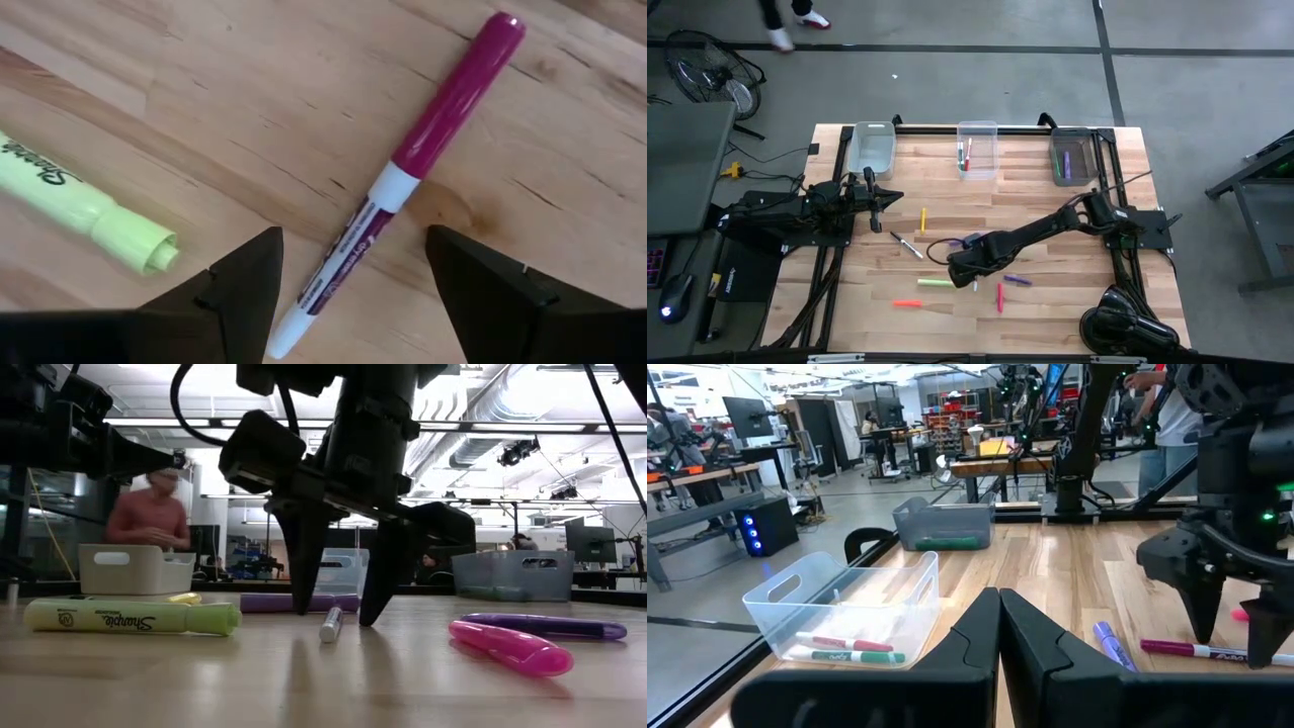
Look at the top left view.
So if I just push forward from here, do I pass within 4 centimeters of the light green highlighter near (86, 206)? Return a boolean.

False

State the lateral offset of the magenta-capped white marker near (405, 184) with respect to the gripper tips.

Right 1.0 centimeters

Teleop question: on the wrist feed, do I drive up or down to aim at the magenta-capped white marker near (405, 184)?

Up

